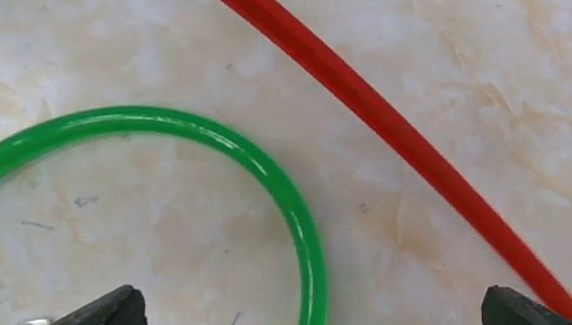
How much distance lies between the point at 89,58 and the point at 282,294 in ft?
0.506

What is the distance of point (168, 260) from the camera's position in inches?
10.66

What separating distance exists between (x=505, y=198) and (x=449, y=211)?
3.2cm

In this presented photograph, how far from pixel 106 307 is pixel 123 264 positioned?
0.481 ft

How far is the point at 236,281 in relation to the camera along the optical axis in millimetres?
269

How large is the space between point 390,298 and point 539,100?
141 mm

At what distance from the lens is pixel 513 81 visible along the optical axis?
31.2 cm

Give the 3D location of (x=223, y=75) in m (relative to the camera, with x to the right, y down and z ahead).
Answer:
(-0.032, -0.044, 0.304)

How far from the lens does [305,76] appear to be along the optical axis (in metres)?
0.306

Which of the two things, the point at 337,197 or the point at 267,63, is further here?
the point at 267,63

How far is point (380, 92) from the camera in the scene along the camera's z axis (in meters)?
0.305

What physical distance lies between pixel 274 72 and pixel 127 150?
8.4cm

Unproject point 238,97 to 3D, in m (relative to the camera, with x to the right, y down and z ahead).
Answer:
(-0.024, -0.033, 0.300)

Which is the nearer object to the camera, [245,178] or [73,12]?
[245,178]

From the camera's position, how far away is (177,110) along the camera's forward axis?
0.286m

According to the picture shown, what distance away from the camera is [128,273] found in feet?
0.879

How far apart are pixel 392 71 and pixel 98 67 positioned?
0.152m

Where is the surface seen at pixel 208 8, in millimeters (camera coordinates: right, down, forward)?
(-40, -81, 316)

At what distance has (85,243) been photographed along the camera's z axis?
0.891 ft

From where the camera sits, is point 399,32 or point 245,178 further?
point 399,32

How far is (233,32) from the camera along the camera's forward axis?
31.2cm
